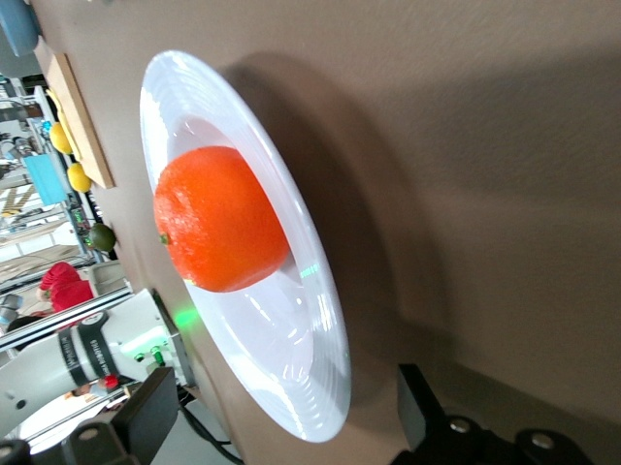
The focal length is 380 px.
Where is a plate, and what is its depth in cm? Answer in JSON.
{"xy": [277, 329], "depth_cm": 23.9}
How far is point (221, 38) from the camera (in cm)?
19.4
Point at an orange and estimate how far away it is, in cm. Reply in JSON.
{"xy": [218, 225], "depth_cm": 16.7}
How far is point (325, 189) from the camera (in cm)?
16.8
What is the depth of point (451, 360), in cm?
14.0
